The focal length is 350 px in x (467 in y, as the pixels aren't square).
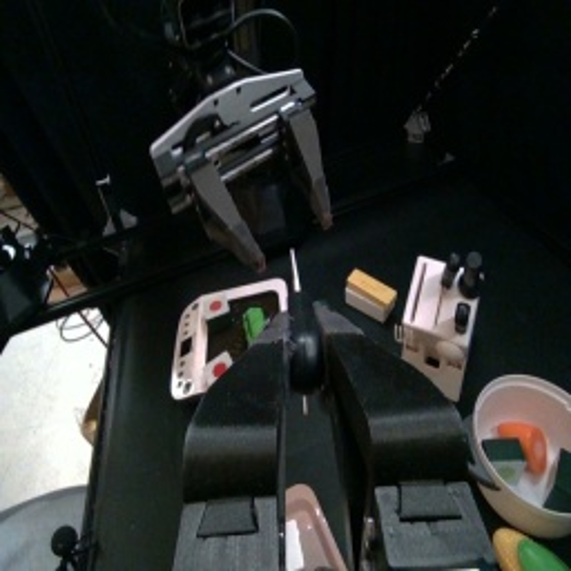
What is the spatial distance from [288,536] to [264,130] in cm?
29.1

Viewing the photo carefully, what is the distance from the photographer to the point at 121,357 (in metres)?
0.58

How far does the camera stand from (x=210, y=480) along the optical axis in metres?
0.07

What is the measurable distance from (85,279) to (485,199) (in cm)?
97.2

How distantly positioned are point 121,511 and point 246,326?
9.31 inches

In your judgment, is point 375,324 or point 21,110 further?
point 21,110

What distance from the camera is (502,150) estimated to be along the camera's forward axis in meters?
0.66

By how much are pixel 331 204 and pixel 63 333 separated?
1.88 metres

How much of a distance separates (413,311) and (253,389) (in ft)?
1.15

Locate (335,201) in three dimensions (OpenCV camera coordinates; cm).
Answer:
(10.4, -14.3, 73.3)

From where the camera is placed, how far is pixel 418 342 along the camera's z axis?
16.60 inches

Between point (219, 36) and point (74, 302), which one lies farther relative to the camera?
point (74, 302)

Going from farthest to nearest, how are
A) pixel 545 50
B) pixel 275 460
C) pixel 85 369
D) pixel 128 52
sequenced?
pixel 85 369 > pixel 128 52 > pixel 545 50 > pixel 275 460

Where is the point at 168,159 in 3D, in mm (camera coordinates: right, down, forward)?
(-86, -74, 256)

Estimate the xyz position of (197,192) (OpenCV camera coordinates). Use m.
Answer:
(-0.064, -0.054, 0.253)

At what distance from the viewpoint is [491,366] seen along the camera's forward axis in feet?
1.54

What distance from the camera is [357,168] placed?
2.700 feet

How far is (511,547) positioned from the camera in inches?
12.61

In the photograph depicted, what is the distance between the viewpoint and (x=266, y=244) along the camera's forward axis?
26.32 inches

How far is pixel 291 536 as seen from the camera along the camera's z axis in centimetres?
35.2

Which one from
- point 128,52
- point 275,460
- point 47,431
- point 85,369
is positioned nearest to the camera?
point 275,460

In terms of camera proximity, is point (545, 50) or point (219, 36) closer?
point (219, 36)

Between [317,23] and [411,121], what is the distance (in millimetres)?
304
